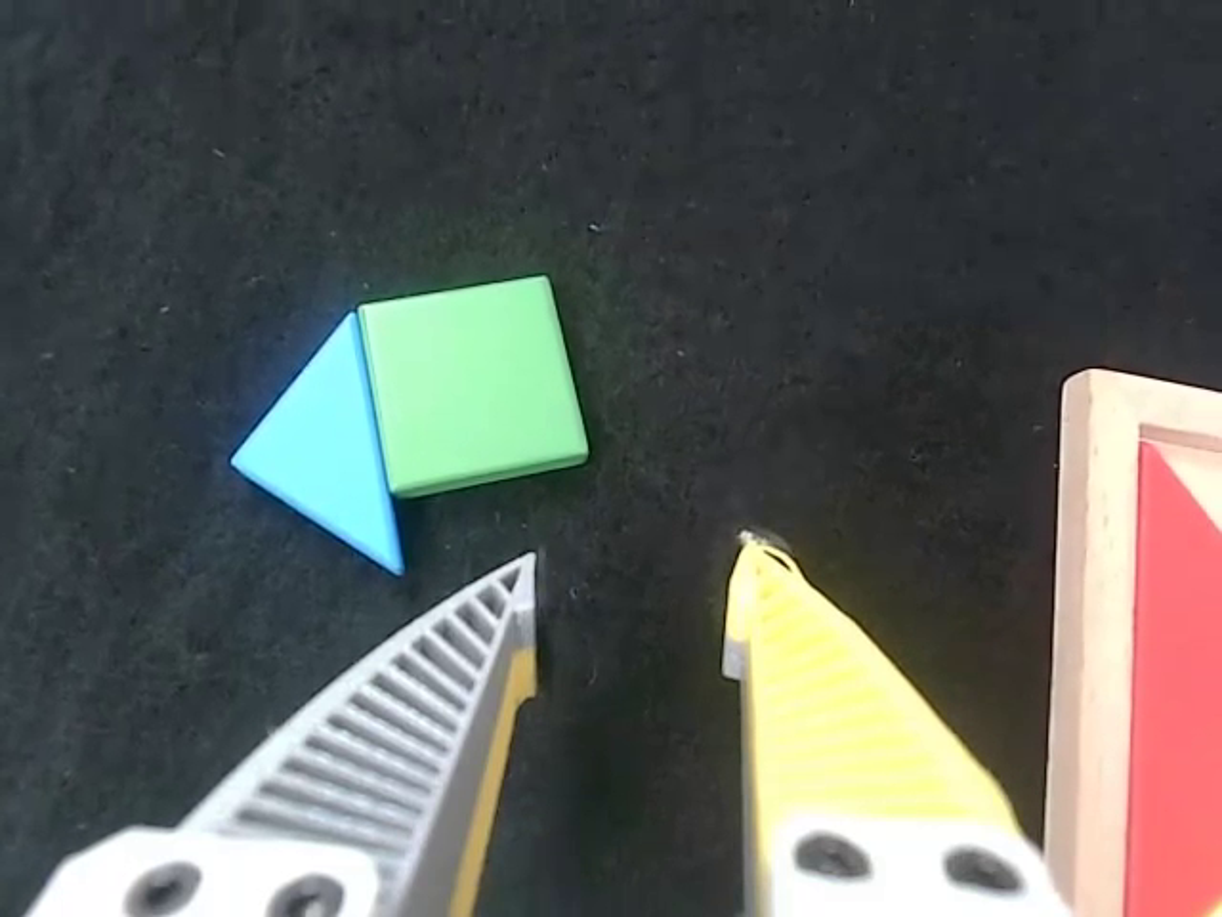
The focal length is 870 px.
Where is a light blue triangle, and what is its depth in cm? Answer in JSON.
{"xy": [321, 457], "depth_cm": 14.8}
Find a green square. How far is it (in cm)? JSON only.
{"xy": [472, 383], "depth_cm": 15.3}
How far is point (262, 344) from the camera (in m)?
0.159
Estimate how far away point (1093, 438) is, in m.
0.168
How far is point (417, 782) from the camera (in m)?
0.085
